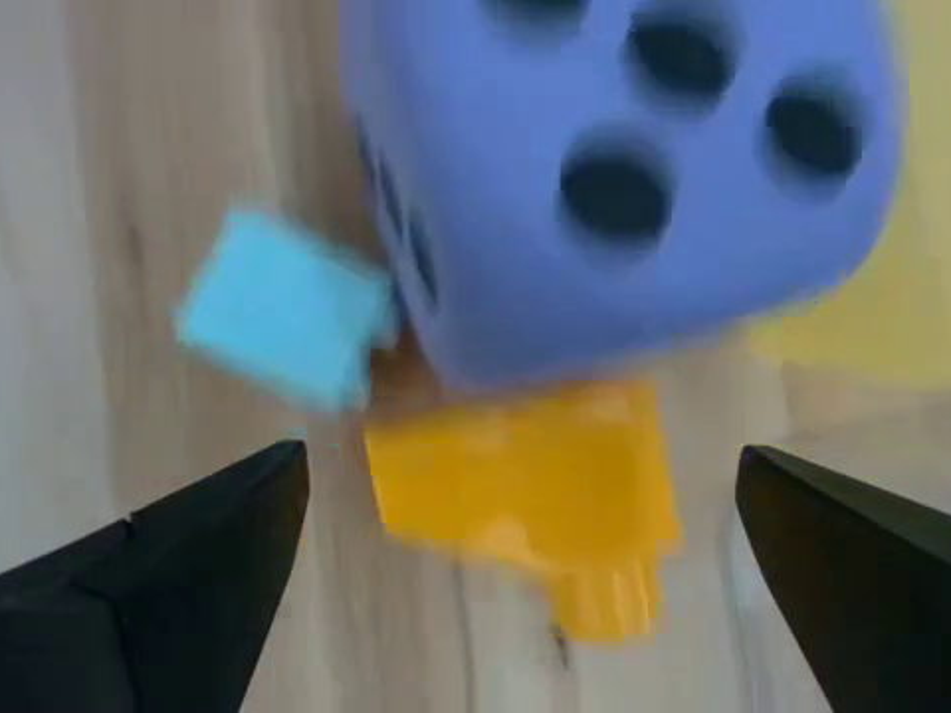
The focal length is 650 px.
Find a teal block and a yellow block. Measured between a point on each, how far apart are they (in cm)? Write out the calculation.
Teal block: pixel (290, 305), depth ~ 14.3 cm
Yellow block: pixel (526, 486), depth ~ 13.8 cm
Difference across the image ~ 6.5 cm
Depth difference = 14.3 - 13.8 = 0.5 cm
Distance = sqrt(difference across the image**2 + depth difference**2) = sqrt(6.5**2 + 0.5**2) = 6.5 cm
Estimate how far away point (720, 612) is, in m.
0.175
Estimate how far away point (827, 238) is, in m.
0.097
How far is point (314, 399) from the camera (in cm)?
14.4
